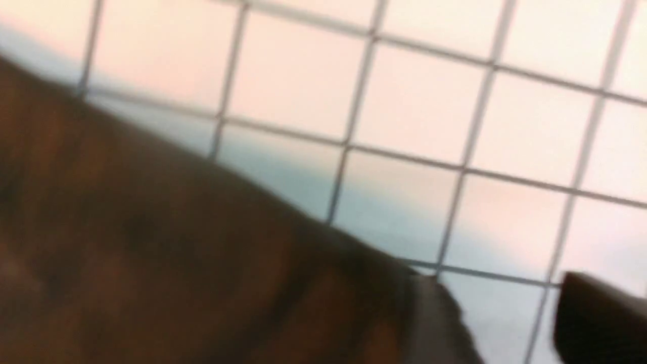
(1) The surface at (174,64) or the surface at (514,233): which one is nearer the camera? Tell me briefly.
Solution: The surface at (174,64) is closest.
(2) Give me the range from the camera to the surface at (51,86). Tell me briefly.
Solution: Close to 15.0 cm.
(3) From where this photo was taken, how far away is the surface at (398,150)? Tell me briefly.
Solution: I'd estimate 16.9 cm.
